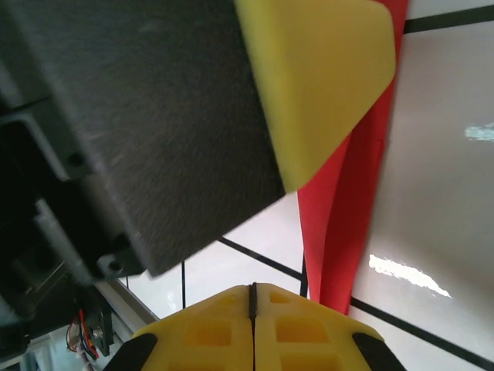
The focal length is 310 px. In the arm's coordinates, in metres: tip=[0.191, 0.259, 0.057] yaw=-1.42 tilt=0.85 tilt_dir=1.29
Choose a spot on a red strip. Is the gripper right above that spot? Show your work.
Red strip: pixel (335, 202)
Where the gripper would land: (335, 259)
Gap right in the image ≈ 0.000 m
Gap up in the image ≈ 0.023 m
Image right, in the arm's axes = (cos(yaw), sin(yaw)) = (cos(-1.42), sin(-1.42)) = (0.150, -0.989)
Image up, in the arm's axes = (-sin(yaw), cos(yaw)) = (0.989, 0.150)
Move = gap right × image right + gap up × image up = 0.000 × (0.150, -0.989) + 0.023 × (0.989, 0.150) = (0.023, 0.003) m
New position = tip + move = (0.191, 0.259) + (0.023, 0.003) = (0.214, 0.262) m
Length of the move = √(0.023² + 0.003²) = 0.023 m
Lined up (within 0.02 m)? 0.023 ≥ 0.02, so no
